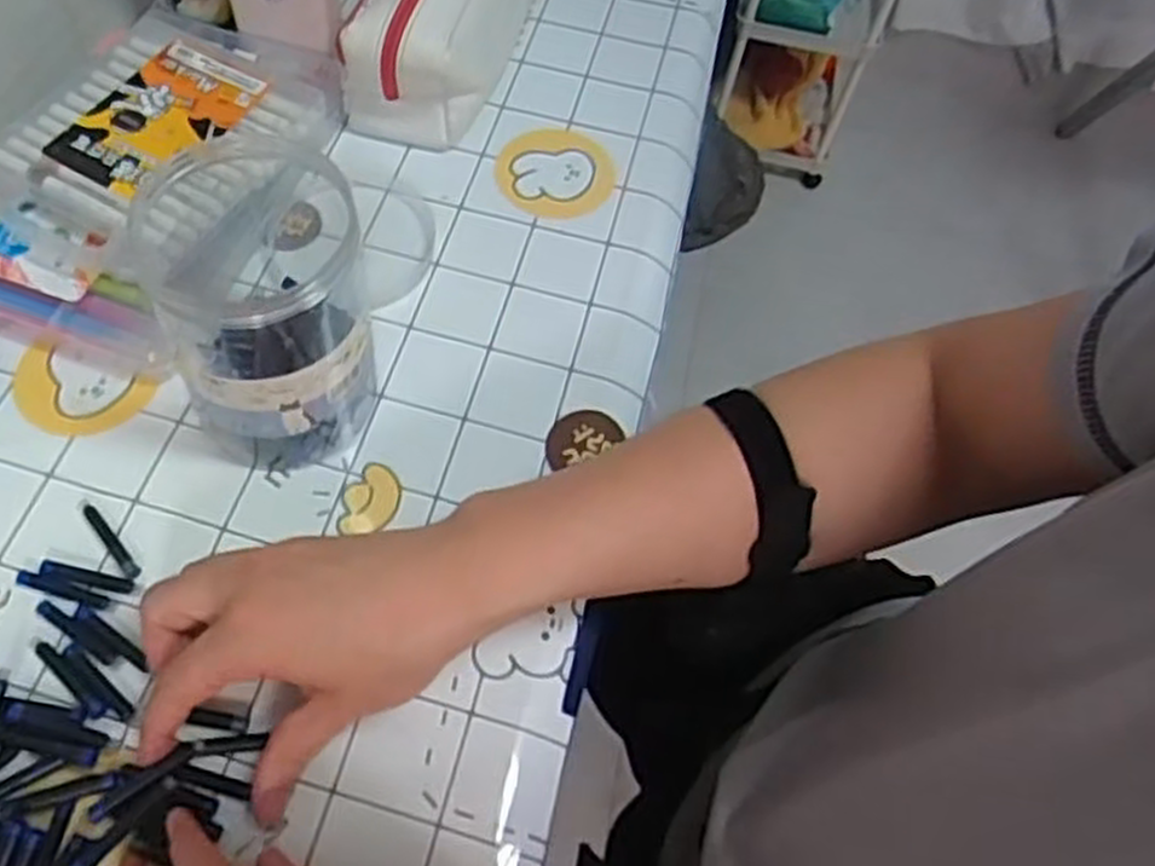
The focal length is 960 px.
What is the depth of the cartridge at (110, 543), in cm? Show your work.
Endpoints: (83, 504), (135, 581)
Real span ≈ 4.6 cm
Span in pixels = √((135 − 83)² + (581 − 504)²) = 93 px
Depth = focal length × real span ÷ span in pixels = 960 × 4.6 ÷ 93 = 47.5 cm
